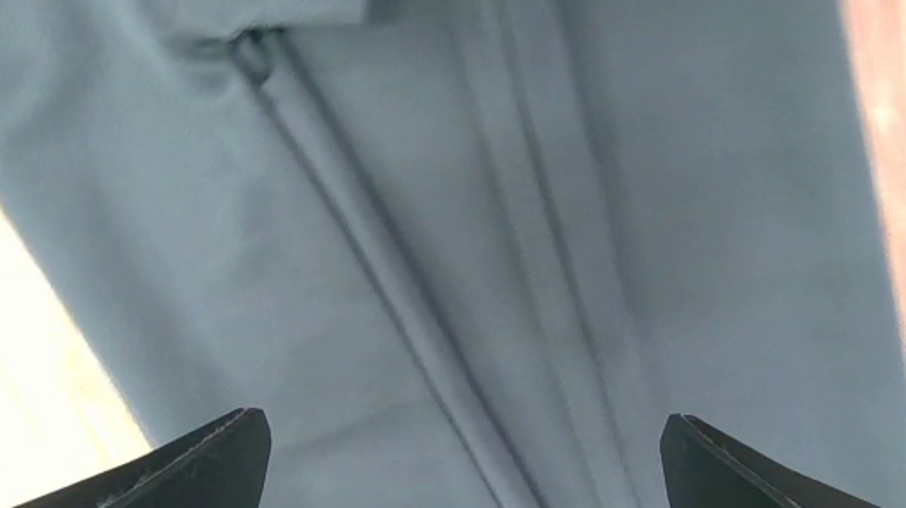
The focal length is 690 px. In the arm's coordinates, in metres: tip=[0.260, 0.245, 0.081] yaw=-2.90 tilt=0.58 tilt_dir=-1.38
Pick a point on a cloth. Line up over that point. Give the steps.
Cloth: at (488, 382)
Spot straight below the gripper: (455, 339)
Gap right in the picture ≈ 0.011 m
Gap up in the picture ≈ -0.014 m
Picture right, in the arm's axes = (cos(yaw), sin(yaw)) = (cos(-2.90), sin(-2.90)) = (-0.971, -0.239)
Picture up, in the arm's axes = (-sin(yaw), cos(yaw)) = (0.239, -0.971)
Move = gap right * picture right + gap up * picture up = 0.011 * (-0.971, -0.239) + (-0.014) * (0.239, -0.971) = (-0.014, 0.011) m
New position = tip + move = (0.260, 0.245) + (-0.014, 0.011) = (0.246, 0.256) m
Length of the move = sqrt((-0.014)^2 + 0.011^2) = 0.018 m
Lined up before the move (within 0.02 m)? 0.018 < 0.02, so yes
